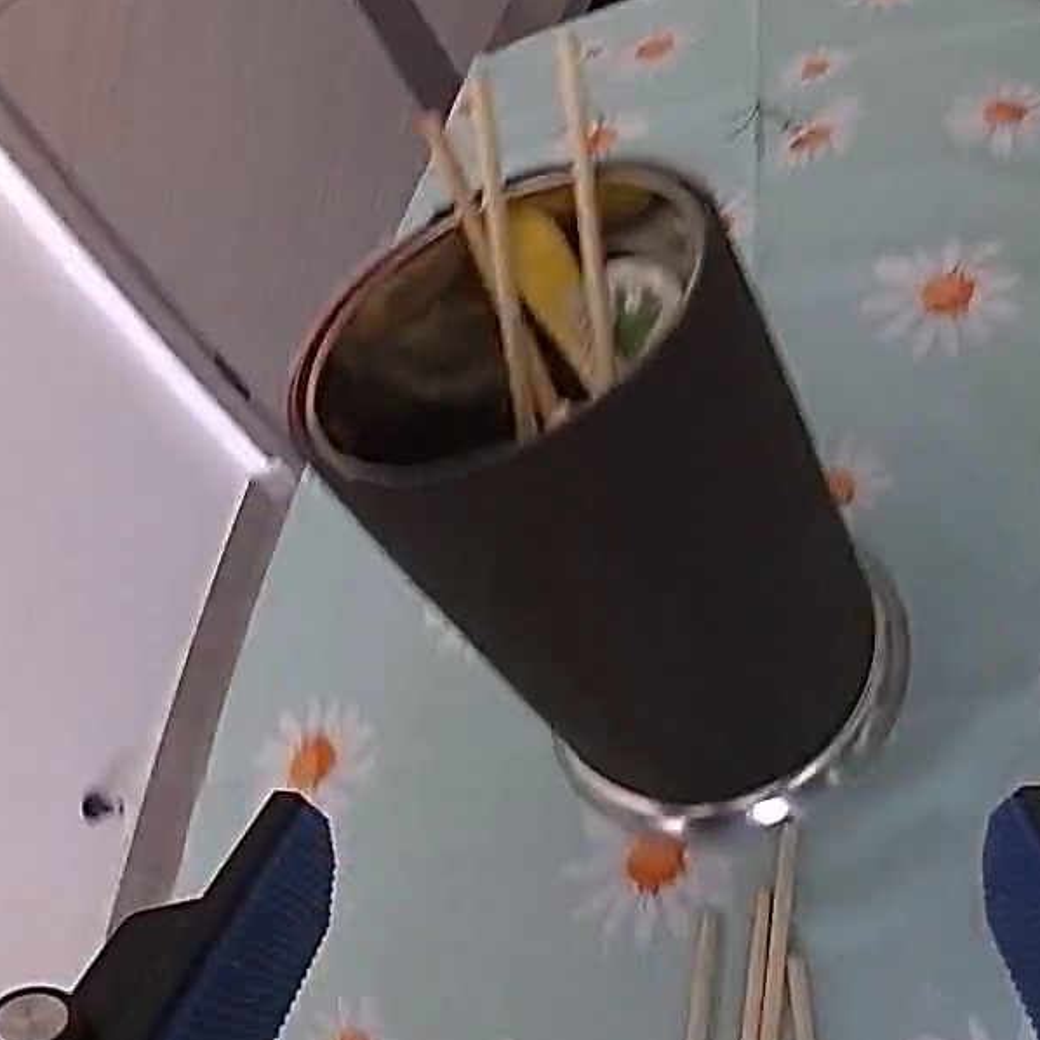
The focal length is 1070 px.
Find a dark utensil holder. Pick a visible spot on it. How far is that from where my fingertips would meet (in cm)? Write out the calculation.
Where the fingertips would meet: pixel (661, 832), depth ~ 12.9 cm
Dark utensil holder: pixel (658, 571), depth ~ 22.9 cm
Ahead = object depth - fingertip depth = 22.9 - 12.9 = 10.0 cm
Right of the fingertips ~ 0.0 cm
Down from the fingertips ~ -2.9 cm
Distance = sqrt(ahead**2 + right**2 + down**2) = sqrt(10.0**2 + 0.0**2 + (-2.9)**2) = 10.4 cm
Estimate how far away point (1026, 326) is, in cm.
38.7
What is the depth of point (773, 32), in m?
0.61
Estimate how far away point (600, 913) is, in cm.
31.1
